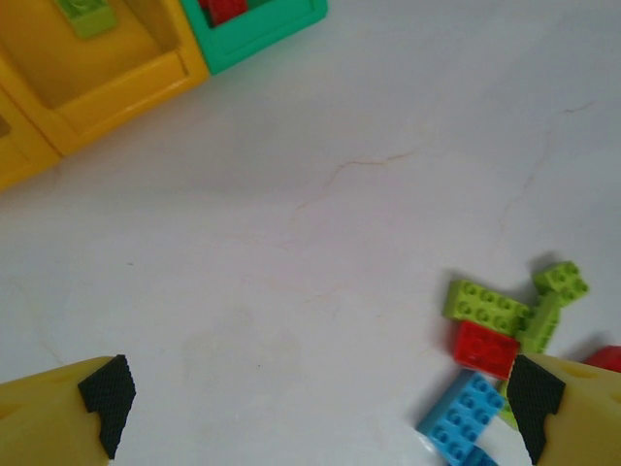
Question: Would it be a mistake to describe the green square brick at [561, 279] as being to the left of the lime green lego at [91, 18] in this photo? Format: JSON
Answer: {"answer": "yes"}

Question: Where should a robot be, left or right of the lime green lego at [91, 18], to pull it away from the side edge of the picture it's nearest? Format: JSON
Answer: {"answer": "right"}

